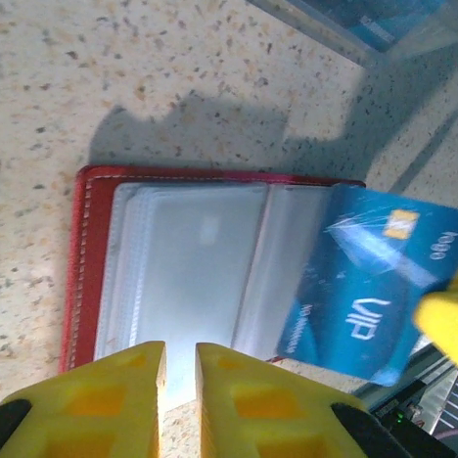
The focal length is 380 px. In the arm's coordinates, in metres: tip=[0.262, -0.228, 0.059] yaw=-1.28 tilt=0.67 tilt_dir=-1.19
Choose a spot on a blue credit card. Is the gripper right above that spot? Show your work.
Blue credit card: pixel (371, 282)
Where the gripper would land: (103, 289)
Error right in the image ≈ 0.102 m
Error up in the image ≈ -0.018 m
Image right, in the arm's axes = (cos(yaw), sin(yaw)) = (cos(-1.28), sin(-1.28)) = (0.287, -0.958)
Image up, in the arm's axes = (-sin(yaw), cos(yaw)) = (0.958, 0.287)
Move = error right × image right + error up × image up = 0.102 × (0.287, -0.958) + (-0.018) × (0.958, 0.287) = (0.012, -0.103) m
Goal = tip + move = (0.262, -0.228) + (0.012, -0.103) = (0.274, -0.331) m
Distance to move = √(0.012² + (-0.103)²) = 0.104 m
Lined up (within 0.02 m)? 0.104 ≥ 0.02, so no
